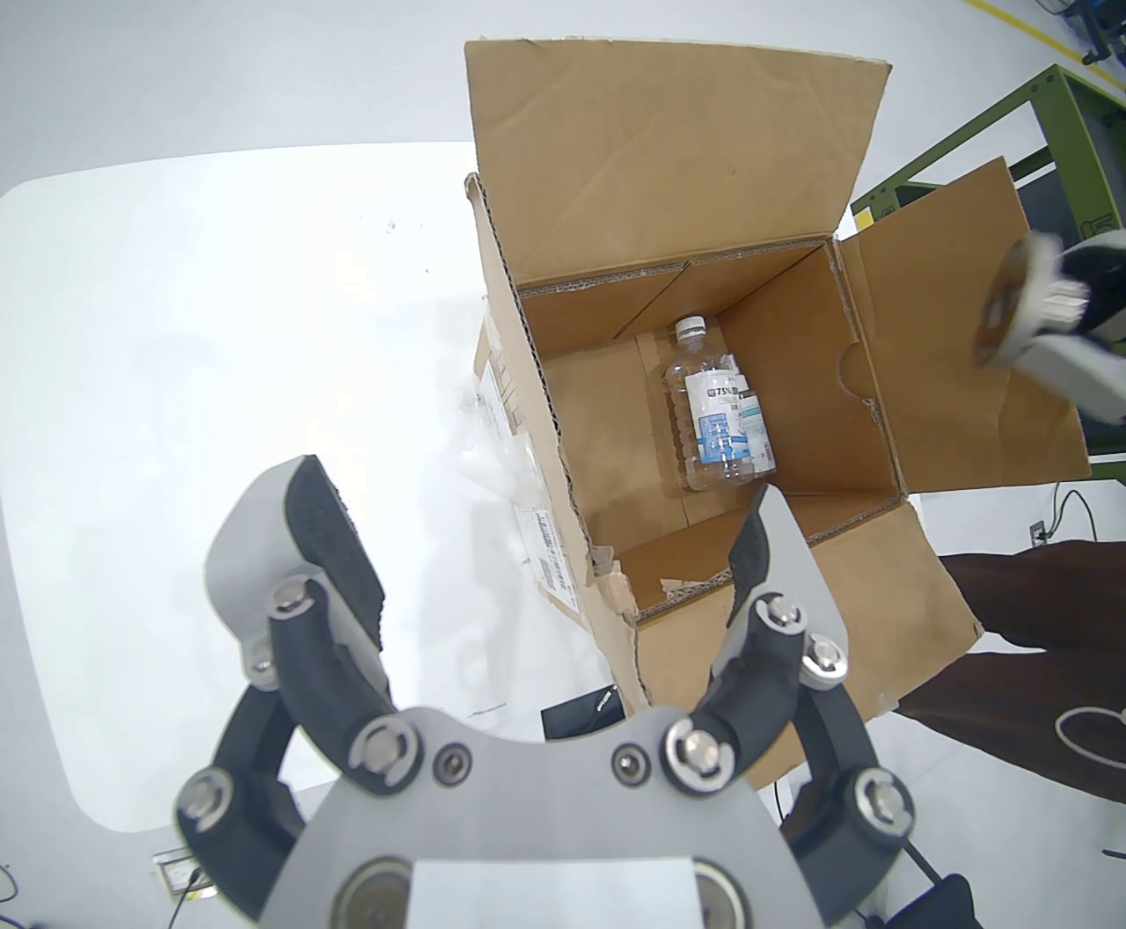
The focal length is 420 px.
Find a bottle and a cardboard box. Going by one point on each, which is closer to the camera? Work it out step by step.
Bottle: at (701, 382), depth ~ 42.0 cm
Cardboard box: at (654, 182), depth ~ 25.9 cm
Depths: 25.9 < 42.0
Closer to the camera: cardboard box
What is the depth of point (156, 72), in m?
0.916
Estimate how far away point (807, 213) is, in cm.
31.9
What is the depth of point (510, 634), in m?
0.414
